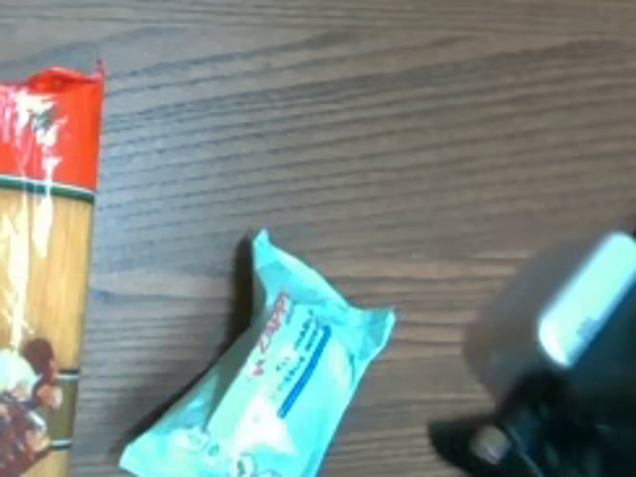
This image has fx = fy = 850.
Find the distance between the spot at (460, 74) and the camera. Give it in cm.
Approximately 48.0 cm.
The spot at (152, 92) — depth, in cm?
Approximately 40.4 cm.
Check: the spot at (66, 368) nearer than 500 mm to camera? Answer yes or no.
Yes.
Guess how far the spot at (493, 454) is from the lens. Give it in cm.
Approximately 28.8 cm.
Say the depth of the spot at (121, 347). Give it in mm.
Approximately 386 mm.
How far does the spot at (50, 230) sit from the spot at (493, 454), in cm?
Approximately 19.1 cm.
